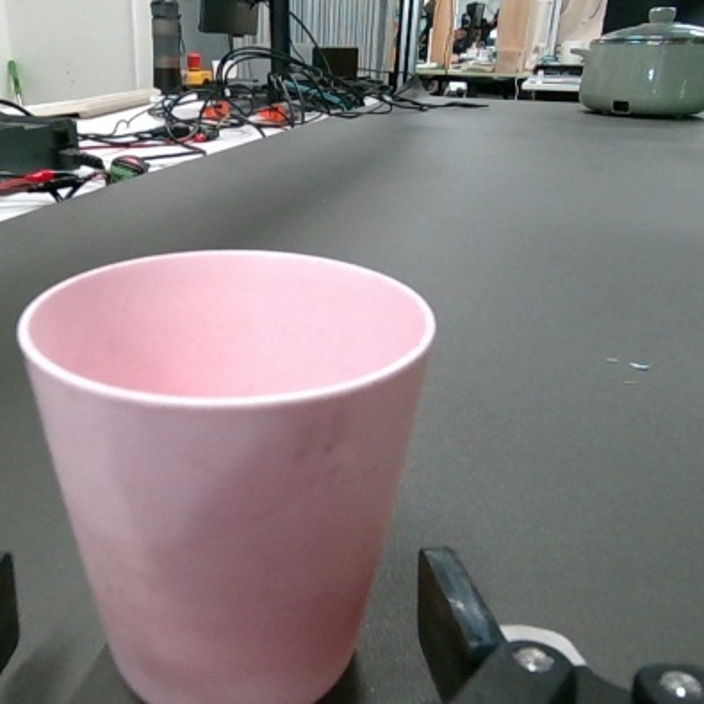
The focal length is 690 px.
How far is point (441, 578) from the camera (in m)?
0.135
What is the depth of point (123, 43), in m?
2.640
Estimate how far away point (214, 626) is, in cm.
12.2
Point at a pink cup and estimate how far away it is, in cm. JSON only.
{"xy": [236, 498], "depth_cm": 10.5}
